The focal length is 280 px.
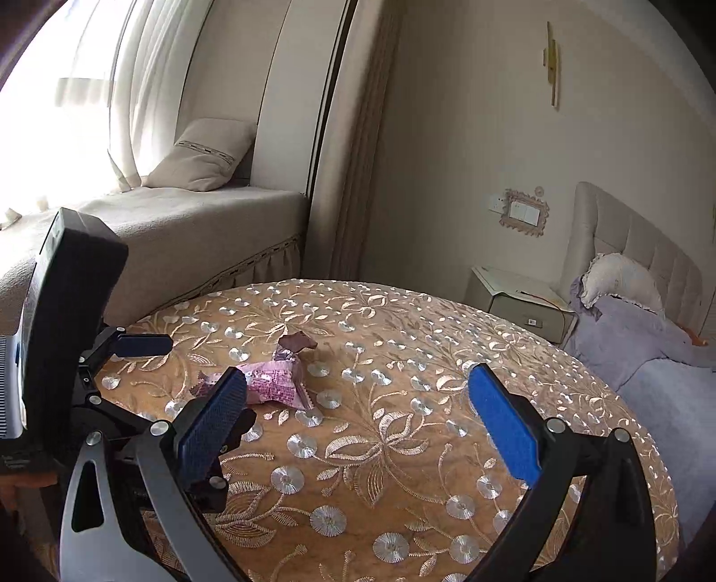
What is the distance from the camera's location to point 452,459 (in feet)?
0.657

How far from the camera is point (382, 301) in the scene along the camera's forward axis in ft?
1.557

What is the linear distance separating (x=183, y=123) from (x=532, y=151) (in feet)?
5.535

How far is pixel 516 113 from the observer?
0.978 m

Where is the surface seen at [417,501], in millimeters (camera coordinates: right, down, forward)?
(45, 156, 161)

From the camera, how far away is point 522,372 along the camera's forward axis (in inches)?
13.20

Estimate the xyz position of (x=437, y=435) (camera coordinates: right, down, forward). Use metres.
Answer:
(0.075, 0.132, 0.226)

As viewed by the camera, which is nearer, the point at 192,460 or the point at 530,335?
the point at 192,460

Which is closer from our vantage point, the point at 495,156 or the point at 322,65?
the point at 322,65

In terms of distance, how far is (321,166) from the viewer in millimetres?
791

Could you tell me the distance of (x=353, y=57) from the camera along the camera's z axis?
0.631 m

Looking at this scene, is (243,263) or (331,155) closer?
(243,263)

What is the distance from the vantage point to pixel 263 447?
187 mm

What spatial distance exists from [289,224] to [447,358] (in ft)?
2.077

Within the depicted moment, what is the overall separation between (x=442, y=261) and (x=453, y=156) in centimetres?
53.3

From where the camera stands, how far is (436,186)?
3.966 feet

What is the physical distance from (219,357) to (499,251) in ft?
4.474

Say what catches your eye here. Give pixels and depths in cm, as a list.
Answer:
- table [403, 448]: 20.9 cm
